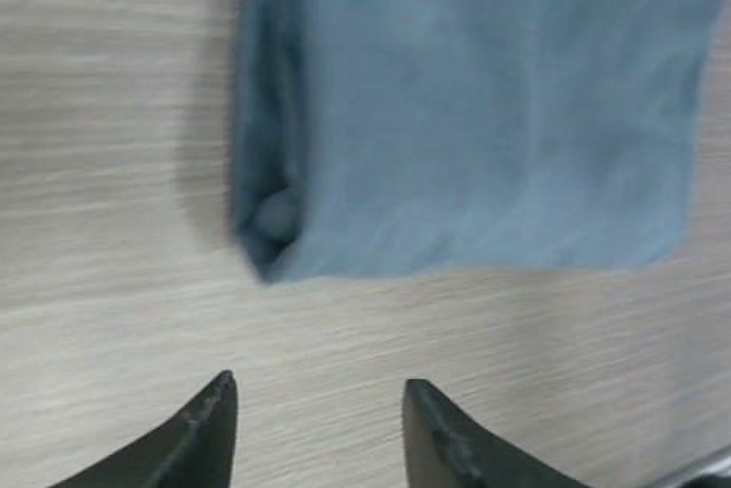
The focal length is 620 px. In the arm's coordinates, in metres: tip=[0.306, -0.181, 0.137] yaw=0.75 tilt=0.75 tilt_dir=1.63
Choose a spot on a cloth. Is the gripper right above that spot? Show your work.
Cloth: at (464, 97)
Going straight down, the gripper lands at: (167, 268)
Offset right in the image: about 0.119 m
Offset up in the image: about 0.066 m
Image right, in the arm's axes = (cos(yaw), sin(yaw)) = (cos(0.75), sin(0.75)) = (0.732, 0.682)
Image up, in the arm's axes = (-sin(yaw), cos(yaw)) = (-0.682, 0.732)
Move = offset right * image right + offset up * image up = 0.119 * (0.732, 0.682) + 0.066 * (-0.682, 0.732) = (0.042, 0.129) m
Goal = tip + move = (0.306, -0.181) + (0.042, 0.129) = (0.348, -0.052) m
Length of the move = sqrt(0.042^2 + 0.129^2) = 0.136 m
Lined up (within 0.02 m)? 0.136 >= 0.02, so no
